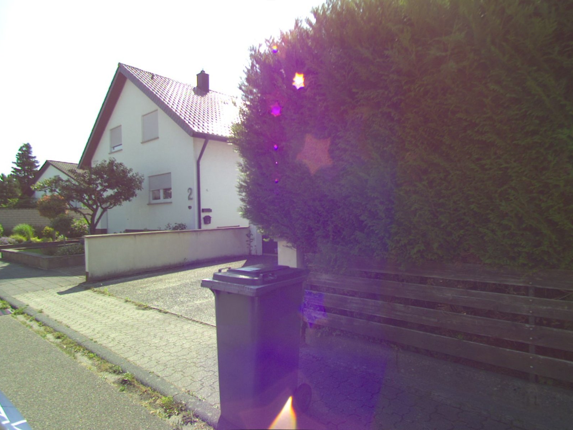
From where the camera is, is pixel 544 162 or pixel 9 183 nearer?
pixel 544 162

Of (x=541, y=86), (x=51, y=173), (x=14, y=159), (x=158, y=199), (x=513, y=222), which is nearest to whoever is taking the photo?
(x=541, y=86)

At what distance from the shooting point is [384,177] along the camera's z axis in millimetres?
3135

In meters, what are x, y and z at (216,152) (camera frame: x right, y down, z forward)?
(-2.86, -2.50, 14.48)

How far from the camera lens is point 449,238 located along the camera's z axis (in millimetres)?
2858

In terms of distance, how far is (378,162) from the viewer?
10.6 ft

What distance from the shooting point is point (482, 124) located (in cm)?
271

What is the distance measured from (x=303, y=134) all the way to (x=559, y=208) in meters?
2.13

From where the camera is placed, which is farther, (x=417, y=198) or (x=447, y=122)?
(x=417, y=198)

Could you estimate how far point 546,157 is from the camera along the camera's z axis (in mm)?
2508

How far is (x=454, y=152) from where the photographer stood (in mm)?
2871

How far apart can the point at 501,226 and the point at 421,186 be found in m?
0.65

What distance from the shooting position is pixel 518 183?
268 cm

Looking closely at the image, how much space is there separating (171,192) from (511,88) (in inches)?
536

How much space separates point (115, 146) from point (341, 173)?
17.7 metres

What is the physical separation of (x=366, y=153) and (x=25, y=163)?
51806mm

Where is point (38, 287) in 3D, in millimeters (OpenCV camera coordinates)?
(-5416, 1544, 7606)

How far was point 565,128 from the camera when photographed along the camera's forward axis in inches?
94.7

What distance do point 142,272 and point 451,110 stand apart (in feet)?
26.6

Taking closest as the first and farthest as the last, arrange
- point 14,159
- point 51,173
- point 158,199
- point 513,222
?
point 513,222 → point 158,199 → point 51,173 → point 14,159

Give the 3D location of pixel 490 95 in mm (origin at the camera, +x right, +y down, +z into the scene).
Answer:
(1457, -829, 2608)

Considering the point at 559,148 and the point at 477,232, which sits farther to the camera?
the point at 477,232

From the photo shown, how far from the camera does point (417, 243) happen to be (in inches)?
120
